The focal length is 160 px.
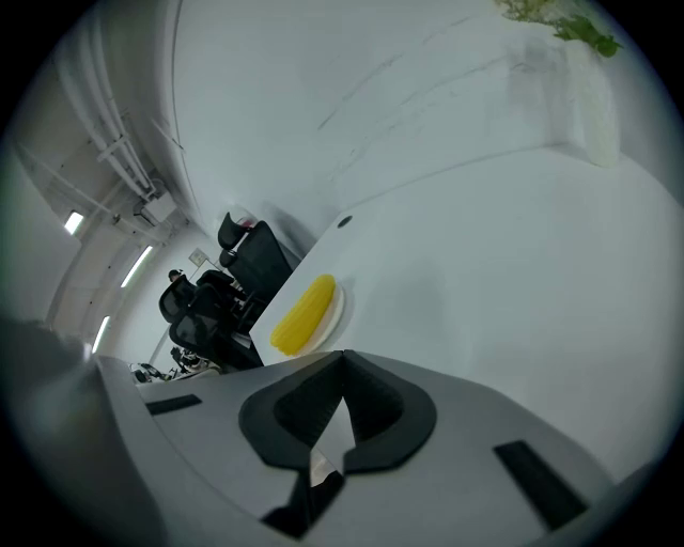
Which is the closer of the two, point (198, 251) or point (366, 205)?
point (366, 205)

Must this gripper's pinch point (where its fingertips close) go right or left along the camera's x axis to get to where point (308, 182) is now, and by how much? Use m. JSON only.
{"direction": "left", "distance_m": 0.163}

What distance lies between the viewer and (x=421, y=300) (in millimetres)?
189

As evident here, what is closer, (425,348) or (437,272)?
(425,348)

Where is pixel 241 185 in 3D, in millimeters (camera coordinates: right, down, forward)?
(-766, -636, 994)

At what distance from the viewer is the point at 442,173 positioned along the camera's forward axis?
37.3cm

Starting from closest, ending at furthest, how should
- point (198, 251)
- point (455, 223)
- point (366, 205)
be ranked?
point (455, 223), point (366, 205), point (198, 251)

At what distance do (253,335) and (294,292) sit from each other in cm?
19.5

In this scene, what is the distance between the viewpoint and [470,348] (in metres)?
0.118

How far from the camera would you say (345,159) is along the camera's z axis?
1.695ft

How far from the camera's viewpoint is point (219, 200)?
1.443m

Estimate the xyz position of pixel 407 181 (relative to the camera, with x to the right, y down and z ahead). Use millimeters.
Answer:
(207, -296, 470)

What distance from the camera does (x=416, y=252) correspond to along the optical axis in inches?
9.90

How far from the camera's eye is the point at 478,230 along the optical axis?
19.2cm

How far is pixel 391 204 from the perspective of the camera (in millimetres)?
440

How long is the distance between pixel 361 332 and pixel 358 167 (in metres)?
0.550

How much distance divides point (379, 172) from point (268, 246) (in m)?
0.877

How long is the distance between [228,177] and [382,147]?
122.6 centimetres

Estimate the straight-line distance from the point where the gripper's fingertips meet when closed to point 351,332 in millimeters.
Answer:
128

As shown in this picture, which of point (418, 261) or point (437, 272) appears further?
point (418, 261)

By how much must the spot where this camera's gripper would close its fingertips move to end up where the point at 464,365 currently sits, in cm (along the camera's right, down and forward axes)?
(11.4, 3.2, 0.6)

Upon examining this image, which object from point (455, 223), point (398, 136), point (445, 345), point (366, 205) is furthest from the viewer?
point (366, 205)

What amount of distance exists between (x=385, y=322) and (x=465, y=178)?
1.204 ft

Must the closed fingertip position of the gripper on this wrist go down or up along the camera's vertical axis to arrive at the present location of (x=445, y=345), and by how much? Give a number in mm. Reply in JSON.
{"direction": "down", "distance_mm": 21}

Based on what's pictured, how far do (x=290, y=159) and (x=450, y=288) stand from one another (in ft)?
2.583

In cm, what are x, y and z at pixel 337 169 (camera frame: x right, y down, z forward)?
(-2.9, -39.5, 56.6)

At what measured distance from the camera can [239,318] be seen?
116.5 cm
